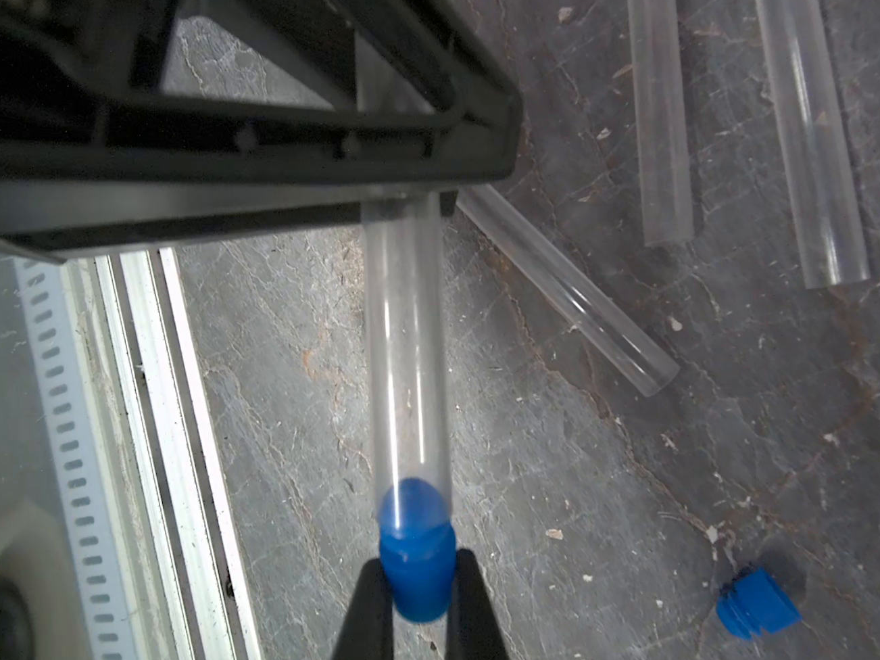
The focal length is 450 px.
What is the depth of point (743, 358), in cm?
15.8
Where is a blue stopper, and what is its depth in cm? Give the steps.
Position in the image: (753, 606)
Endpoints: (725, 626), (783, 592)
Size in pixels = √((783 − 725)² + (626 − 592)²) = 67 px
Physical size ≈ 2.1 cm
Depth = focal length × physical size / size in pixels = 450 × 2.1 / 67 = 14.1 cm
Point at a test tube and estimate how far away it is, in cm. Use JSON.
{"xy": [808, 109], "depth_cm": 14.8}
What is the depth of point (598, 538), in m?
0.176
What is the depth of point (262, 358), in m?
0.228
